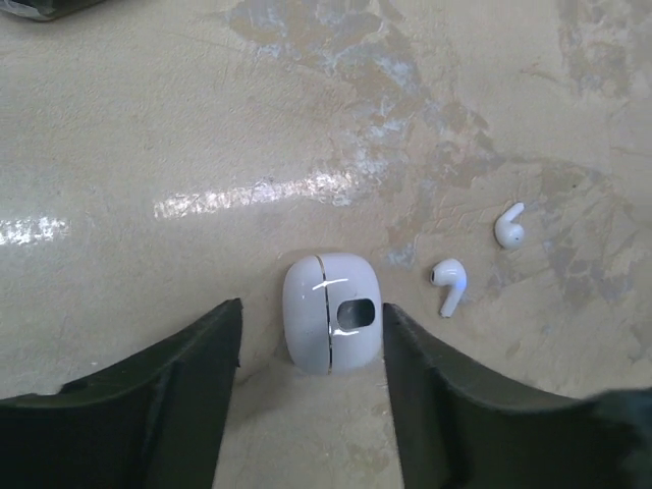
The spot at (169,16) is how far from the shut white charging case at pixel (332,310)? In cm, please. around 14.6 centimetres
Please report the distance between the lens and the shut white charging case at pixel (332,310). In cm, please. around 16.8 centimetres
How far back from the spot at (247,345) is the spot at (538,78) along the optical axis? In cm, please. around 8.2 centimetres
Which is closer to where the photo was taken from, the spot at (169,16) or the spot at (441,285)? the spot at (169,16)
